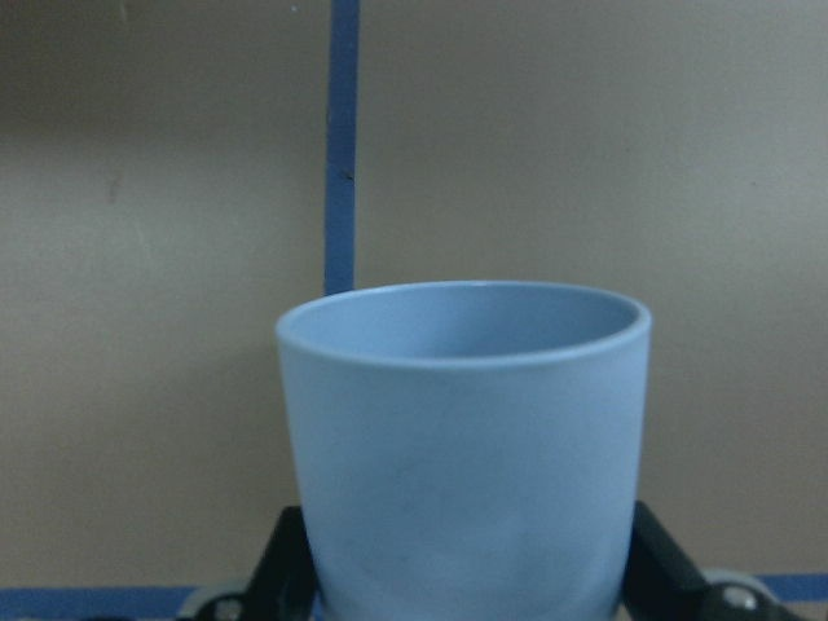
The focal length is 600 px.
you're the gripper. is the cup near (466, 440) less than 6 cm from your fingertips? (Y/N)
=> Y
